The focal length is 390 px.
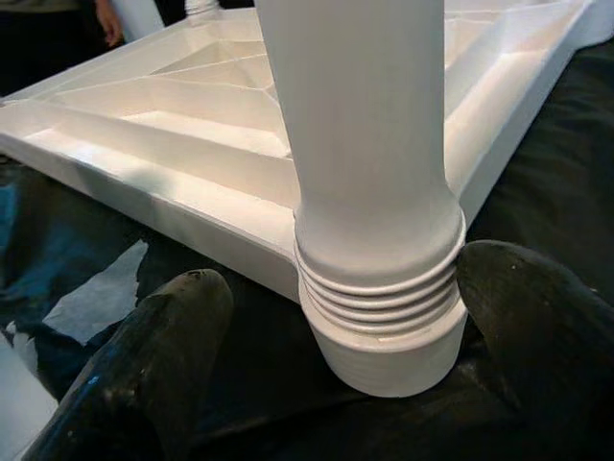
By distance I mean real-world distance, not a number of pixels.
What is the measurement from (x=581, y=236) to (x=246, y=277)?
0.13 meters

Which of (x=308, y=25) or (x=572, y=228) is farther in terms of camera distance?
(x=572, y=228)

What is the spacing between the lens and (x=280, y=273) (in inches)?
5.41

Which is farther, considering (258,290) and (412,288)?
(258,290)

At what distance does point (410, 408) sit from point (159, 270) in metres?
0.14

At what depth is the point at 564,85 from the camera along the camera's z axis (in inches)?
9.79

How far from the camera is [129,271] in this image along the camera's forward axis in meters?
0.20

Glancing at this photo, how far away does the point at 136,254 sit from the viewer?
0.695 ft

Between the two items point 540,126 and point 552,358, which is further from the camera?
point 540,126

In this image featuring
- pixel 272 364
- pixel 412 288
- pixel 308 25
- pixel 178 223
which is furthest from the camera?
pixel 178 223

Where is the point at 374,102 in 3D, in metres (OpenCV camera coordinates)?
(0.012, -0.022, 0.070)

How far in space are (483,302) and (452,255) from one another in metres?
0.01

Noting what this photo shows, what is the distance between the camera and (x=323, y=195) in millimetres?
87

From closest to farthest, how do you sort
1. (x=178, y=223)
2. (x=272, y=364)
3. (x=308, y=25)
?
(x=308, y=25) → (x=272, y=364) → (x=178, y=223)

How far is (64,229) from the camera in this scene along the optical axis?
0.25m

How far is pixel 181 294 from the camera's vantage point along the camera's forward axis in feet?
0.27

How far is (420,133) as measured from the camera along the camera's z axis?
76 millimetres

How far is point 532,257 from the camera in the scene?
78mm

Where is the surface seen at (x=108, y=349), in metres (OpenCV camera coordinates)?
(-0.033, 0.021, 0.064)

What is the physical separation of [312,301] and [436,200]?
4.3 cm

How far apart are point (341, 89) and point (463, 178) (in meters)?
0.10

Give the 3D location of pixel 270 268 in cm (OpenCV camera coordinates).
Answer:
(-1.4, 1.6, 14.1)
